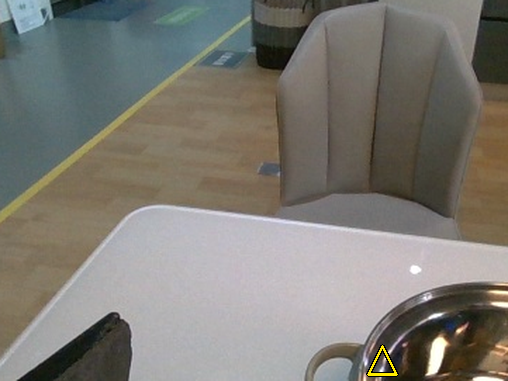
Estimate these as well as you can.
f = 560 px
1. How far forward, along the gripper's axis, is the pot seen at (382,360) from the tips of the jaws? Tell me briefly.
22.0 cm.
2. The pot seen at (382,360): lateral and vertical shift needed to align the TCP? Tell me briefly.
Move 4.5 cm right and 21.9 cm down to align with the pot seen at (382,360).
